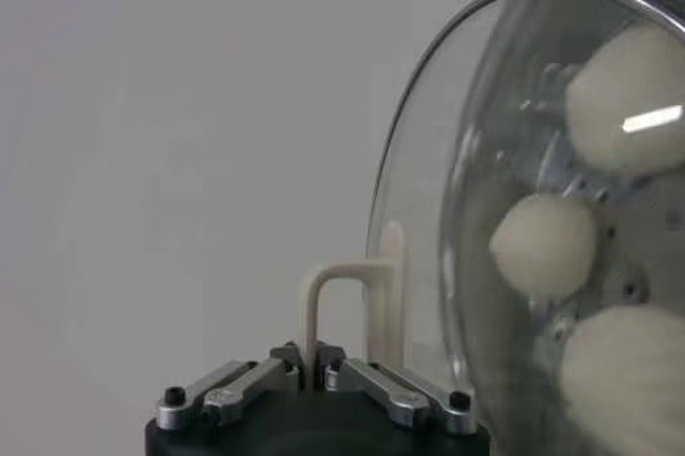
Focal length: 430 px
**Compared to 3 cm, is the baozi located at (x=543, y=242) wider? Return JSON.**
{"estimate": true}

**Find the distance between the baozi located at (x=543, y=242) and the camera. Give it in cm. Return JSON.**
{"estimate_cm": 27.5}

